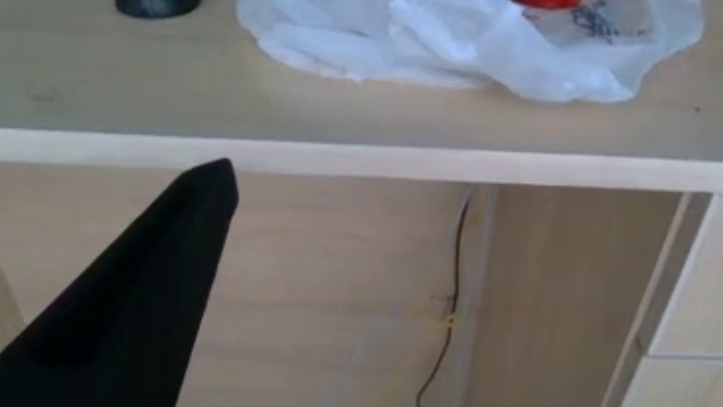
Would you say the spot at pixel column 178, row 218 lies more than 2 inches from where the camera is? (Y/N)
Y.
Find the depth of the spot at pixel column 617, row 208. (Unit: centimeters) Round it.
About 44 centimeters.
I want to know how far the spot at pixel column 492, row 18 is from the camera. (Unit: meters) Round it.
About 0.30 meters.
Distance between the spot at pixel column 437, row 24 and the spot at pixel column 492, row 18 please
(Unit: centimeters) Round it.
About 3 centimeters.
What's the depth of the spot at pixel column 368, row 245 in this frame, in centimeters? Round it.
About 99 centimeters.
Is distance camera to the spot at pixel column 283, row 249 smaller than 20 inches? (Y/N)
N.
